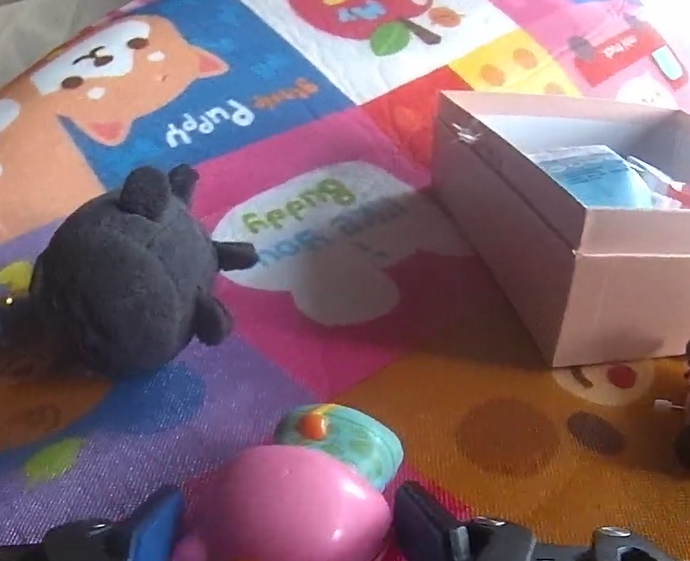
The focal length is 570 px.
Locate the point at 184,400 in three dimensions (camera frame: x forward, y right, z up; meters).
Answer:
(0.207, -0.060, -0.044)

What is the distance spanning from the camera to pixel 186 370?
0.223 m

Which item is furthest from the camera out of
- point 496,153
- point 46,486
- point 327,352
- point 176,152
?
point 176,152

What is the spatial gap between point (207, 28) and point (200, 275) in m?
0.292

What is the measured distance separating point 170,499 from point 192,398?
0.093 m

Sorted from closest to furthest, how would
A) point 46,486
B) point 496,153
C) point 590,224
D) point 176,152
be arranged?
1. point 46,486
2. point 590,224
3. point 496,153
4. point 176,152

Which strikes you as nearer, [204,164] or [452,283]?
[452,283]

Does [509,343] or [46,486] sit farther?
[509,343]

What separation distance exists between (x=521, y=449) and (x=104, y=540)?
14.0cm

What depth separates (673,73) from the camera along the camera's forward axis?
50.0 centimetres

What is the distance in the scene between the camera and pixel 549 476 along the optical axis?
171mm

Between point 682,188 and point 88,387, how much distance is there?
1.040ft

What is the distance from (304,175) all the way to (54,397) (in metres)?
0.213

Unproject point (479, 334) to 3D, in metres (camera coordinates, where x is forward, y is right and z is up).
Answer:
(0.240, 0.058, -0.022)

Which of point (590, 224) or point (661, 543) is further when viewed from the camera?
point (590, 224)

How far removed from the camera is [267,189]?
0.348m

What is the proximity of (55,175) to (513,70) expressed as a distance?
0.363 m

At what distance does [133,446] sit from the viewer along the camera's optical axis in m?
0.186

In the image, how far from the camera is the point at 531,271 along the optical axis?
0.756 feet

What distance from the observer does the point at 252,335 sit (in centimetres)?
24.4

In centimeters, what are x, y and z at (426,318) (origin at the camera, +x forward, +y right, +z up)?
(25.1, 3.6, -1.6)

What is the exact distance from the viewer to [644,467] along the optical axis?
0.172m

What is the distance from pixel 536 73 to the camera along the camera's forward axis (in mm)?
456
